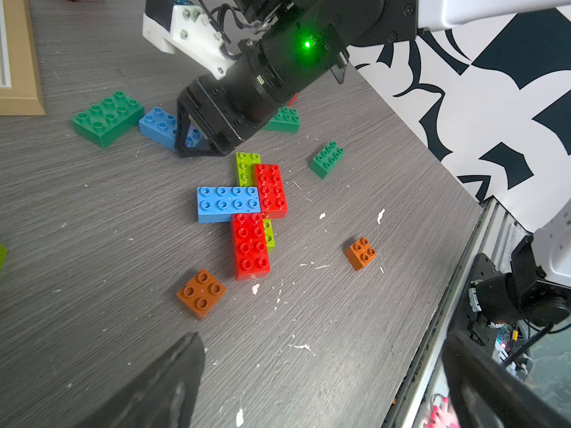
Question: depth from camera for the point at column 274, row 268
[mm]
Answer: 306 mm.

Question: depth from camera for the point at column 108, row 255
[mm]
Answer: 261 mm.

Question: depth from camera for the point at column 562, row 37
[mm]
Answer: 374 mm.

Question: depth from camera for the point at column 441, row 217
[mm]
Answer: 465 mm.

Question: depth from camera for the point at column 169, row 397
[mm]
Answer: 88 mm.

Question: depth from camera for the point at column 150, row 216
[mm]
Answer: 289 mm.

